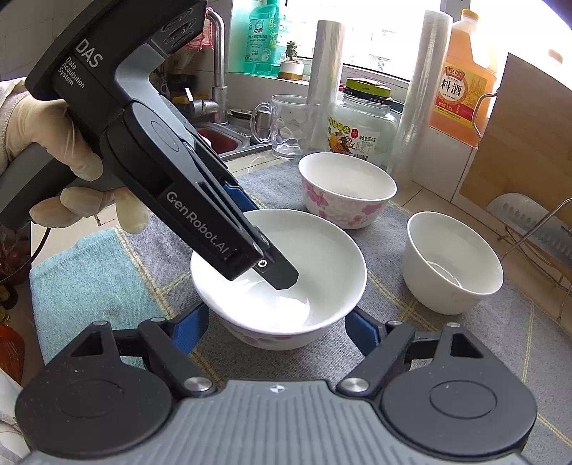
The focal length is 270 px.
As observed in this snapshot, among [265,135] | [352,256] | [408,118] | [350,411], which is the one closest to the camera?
[350,411]

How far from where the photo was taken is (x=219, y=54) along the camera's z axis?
1.503 ft

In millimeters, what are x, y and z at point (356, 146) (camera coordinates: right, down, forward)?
(118, -149, 367)

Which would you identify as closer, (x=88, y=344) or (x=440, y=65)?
(x=88, y=344)

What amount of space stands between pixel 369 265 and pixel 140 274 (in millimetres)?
208

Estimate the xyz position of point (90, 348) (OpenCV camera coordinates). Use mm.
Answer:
(-64, 35, 69)

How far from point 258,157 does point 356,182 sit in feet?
0.573

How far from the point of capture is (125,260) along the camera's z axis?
0.219m

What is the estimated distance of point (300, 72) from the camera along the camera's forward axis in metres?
0.546

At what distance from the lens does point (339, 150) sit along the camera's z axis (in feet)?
1.276

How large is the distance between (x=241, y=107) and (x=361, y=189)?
0.511 metres

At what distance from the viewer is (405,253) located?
0.216 m

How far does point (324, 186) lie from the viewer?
31.8 cm

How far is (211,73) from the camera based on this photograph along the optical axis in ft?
2.249

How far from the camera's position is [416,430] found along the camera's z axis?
0.125 feet

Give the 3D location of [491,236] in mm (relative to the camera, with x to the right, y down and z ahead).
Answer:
(341, -15, 322)

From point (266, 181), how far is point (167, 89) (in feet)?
2.342

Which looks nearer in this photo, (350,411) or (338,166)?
(350,411)

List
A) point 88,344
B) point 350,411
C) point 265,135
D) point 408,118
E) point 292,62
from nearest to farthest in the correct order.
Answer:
point 350,411
point 88,344
point 408,118
point 265,135
point 292,62

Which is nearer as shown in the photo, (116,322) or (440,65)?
(116,322)

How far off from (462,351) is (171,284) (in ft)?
0.659

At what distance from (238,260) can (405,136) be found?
0.359m

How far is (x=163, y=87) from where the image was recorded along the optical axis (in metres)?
0.774
